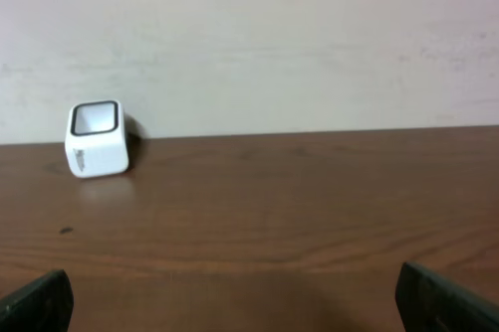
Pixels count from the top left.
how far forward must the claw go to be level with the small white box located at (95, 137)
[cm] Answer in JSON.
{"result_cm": 37.8}
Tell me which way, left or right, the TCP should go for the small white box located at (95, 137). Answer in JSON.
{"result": "left"}
